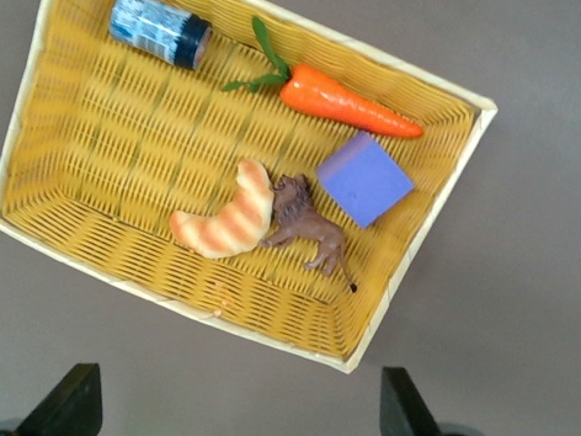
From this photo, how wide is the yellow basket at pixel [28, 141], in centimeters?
38.3 cm

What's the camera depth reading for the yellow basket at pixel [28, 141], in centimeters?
44.5 cm

